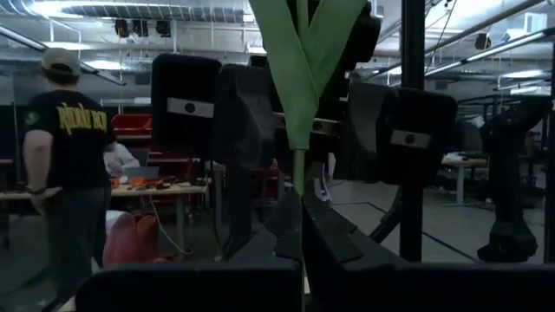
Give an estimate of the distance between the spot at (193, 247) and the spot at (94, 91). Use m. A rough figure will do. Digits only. 3.0
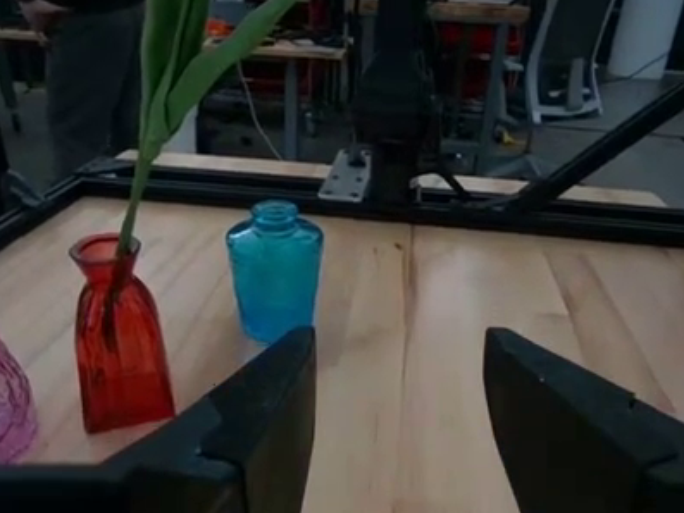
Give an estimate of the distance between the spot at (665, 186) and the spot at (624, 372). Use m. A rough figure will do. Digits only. 3.1
